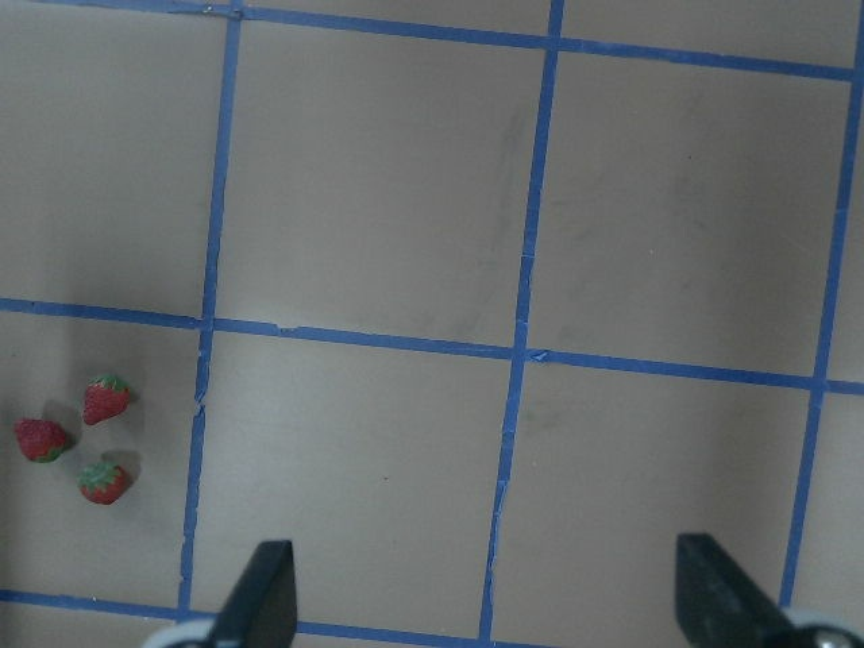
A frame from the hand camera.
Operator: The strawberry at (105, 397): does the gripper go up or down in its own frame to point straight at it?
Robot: It's down in the gripper's frame.
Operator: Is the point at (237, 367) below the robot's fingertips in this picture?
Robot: No.
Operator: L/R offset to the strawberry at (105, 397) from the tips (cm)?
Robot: Approximately 25.7 cm to the left.
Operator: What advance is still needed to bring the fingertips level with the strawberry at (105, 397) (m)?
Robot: Looks like 0.298 m.
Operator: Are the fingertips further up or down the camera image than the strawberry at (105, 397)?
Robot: In the camera image, the fingertips appear further down.
